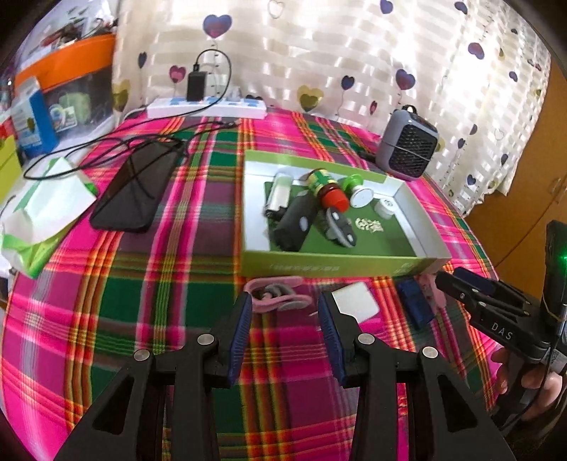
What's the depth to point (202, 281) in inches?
Looks like 6.4 inches.
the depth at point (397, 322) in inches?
About 6.9 inches.
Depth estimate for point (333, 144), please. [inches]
Point (333, 144) sits about 15.7 inches away.
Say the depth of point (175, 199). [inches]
The depth is 8.3 inches.
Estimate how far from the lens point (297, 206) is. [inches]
7.9 inches.
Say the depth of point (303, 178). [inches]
10.7 inches or so.
